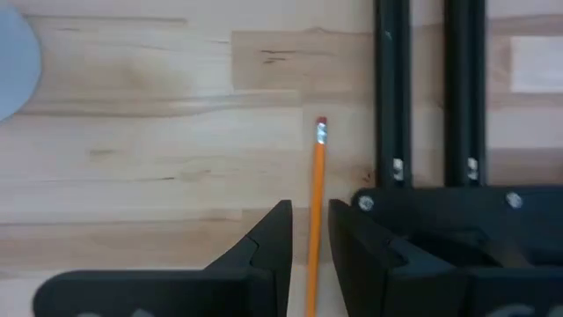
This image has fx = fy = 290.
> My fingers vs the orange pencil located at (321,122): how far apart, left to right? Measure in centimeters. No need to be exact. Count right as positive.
2
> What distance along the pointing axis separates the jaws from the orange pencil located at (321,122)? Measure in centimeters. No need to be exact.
12
